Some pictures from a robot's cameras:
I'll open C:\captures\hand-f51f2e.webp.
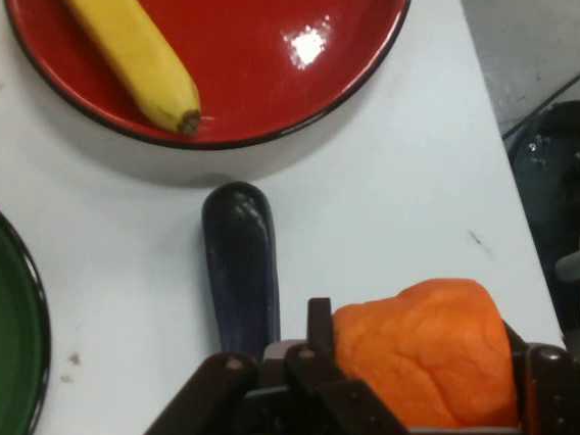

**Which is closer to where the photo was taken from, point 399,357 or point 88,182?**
That's point 399,357.

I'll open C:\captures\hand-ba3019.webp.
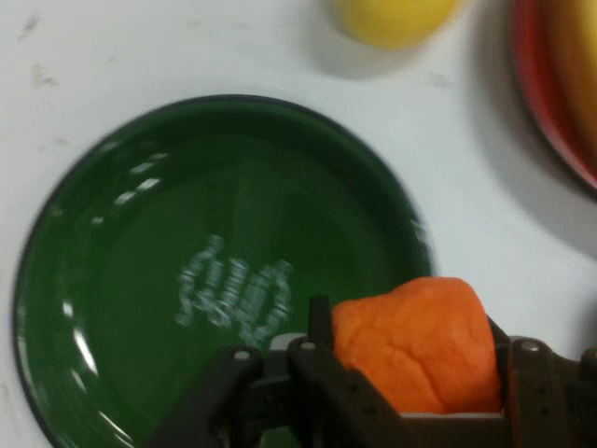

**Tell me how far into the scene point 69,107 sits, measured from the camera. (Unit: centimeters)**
34.8 centimeters or so.

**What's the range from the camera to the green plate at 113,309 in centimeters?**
It's 32.4 centimeters away.

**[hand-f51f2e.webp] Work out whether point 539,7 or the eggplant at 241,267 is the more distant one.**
That would be point 539,7.

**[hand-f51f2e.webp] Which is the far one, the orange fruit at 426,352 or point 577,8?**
Looks like point 577,8.

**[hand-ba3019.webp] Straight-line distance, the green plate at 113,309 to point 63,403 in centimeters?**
Around 5.5 centimeters, point to point.

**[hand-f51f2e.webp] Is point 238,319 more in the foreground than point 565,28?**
yes

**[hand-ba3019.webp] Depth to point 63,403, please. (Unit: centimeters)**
30.6 centimeters, roughly.

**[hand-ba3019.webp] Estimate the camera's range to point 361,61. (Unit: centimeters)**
Maybe 33.8 centimeters.

